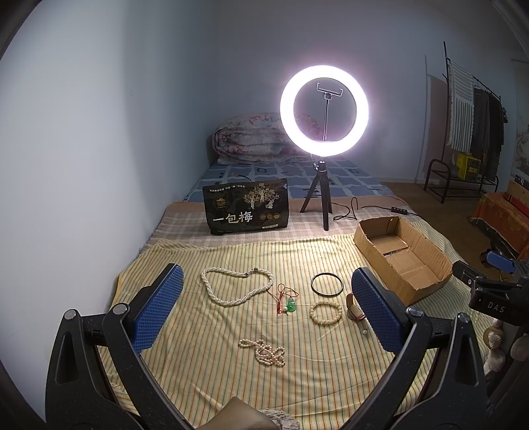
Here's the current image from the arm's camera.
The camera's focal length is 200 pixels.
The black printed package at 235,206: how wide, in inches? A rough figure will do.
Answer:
6
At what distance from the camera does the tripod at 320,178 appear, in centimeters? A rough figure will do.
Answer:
59
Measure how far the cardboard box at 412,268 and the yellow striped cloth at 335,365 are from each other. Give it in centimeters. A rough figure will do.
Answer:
32
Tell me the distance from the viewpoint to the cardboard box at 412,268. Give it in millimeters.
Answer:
404
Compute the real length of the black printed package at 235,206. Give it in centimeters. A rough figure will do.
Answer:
24
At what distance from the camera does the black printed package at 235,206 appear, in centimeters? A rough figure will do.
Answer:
57
